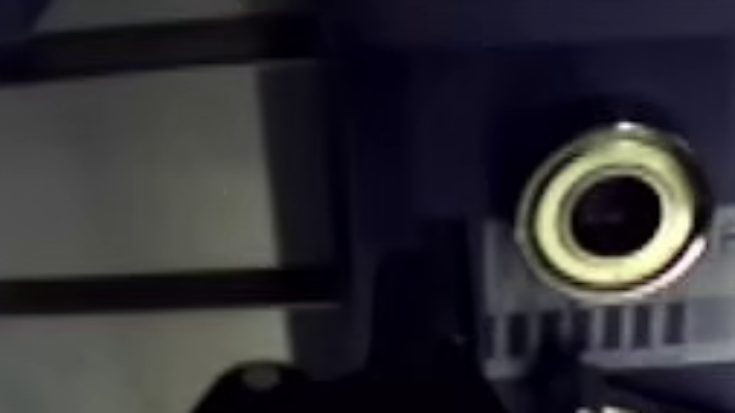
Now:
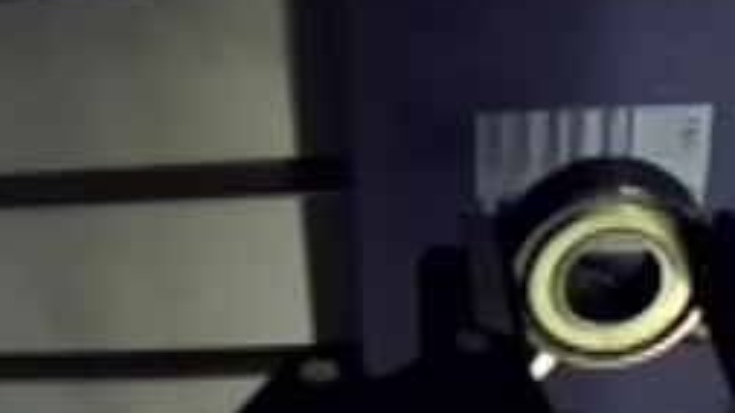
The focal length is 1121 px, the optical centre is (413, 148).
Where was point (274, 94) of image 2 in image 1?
[253, 197]
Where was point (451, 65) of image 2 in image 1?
[457, 167]
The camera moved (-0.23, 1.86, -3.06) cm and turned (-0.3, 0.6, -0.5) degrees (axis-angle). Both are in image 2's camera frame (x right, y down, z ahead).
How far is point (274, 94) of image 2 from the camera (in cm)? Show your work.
In image 1: (253, 197)
Lens distortion: small
With the camera's turn undone = (253, 197) rotated by (0.3, -0.6, 0.5) degrees = (241, 190)
Disparity in y = 190 - 94 = 96 px
Pixels from centre = 190 - 148 = 42 px
Depth = (focal length · move down - pixels from centre · move ahead) / disparity = (1121 · 1.86 - 42 · (-3.06)) / 96 = (2085.06 - (-128.52)) / 96 = 2213.58 / 96 = 23.1 cm
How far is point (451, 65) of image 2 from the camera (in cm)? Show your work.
In image 1: (457, 167)
Lens distortion: small
With the camera's turn undone = (457, 167) rotated by (0.3, -0.6, 0.5) degrees = (445, 161)
Disparity in y = 161 - 65 = 96 px
Pixels from centre = 161 - 148 = 13 px
Depth = (focal length · move down - pixels from centre · move ahead) / disparity = (1121 · 1.86 - 13 · (-3.06)) / 96 = (2085.06 - (-39.78)) / 96 = 2124.84 / 96 = 22.1 cm
